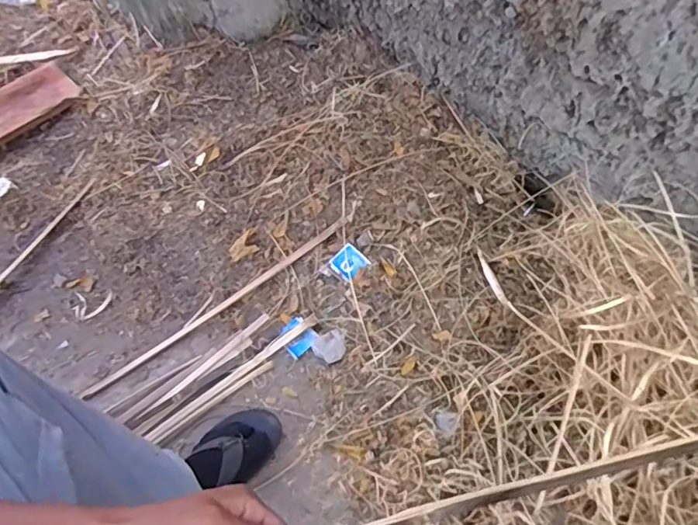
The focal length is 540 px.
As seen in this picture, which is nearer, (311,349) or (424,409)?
(424,409)

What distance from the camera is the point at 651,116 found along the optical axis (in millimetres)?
864

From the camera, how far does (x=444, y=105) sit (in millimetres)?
1166

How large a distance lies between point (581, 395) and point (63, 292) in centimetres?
95.6

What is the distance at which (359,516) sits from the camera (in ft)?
2.616

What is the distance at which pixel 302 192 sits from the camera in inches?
43.63

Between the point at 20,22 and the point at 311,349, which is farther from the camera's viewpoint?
the point at 20,22

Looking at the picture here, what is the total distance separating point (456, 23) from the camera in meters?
1.039

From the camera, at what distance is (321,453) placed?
85.8cm

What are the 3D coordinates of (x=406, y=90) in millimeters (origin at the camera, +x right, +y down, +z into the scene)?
(126, -375, 1185)

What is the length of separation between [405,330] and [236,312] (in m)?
0.317

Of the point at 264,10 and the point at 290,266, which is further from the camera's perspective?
the point at 264,10

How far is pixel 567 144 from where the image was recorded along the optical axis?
1.023 metres

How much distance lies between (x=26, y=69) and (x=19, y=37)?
15.7 centimetres

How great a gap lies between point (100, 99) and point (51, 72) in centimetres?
18.4

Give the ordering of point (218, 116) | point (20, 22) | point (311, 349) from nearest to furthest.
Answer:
point (311, 349)
point (218, 116)
point (20, 22)

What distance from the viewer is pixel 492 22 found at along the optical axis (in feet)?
3.220

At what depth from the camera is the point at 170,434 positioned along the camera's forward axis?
2.902 ft

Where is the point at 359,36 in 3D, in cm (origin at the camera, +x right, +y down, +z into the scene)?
(2.4, -51.2, 123.3)

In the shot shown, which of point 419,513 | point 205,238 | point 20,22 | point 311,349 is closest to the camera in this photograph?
point 419,513

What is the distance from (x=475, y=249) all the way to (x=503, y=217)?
0.291ft

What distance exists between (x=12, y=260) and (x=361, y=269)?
71.9 cm

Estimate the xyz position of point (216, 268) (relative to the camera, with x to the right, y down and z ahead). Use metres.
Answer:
(-0.258, 0.011, 1.061)
